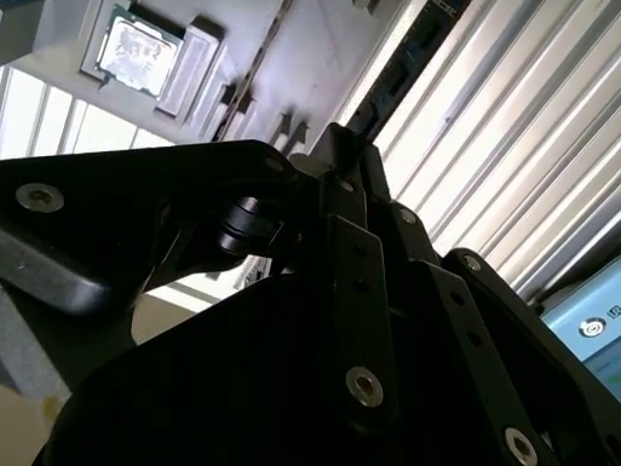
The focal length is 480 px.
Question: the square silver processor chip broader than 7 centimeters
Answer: No.

